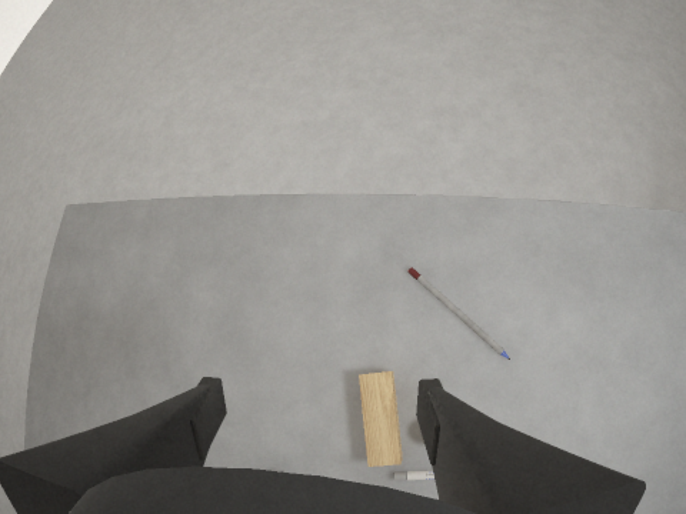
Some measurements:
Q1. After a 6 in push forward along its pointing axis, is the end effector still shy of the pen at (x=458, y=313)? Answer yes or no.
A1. yes

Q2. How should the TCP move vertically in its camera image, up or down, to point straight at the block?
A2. down

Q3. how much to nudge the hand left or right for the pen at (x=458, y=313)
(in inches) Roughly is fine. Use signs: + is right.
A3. 5

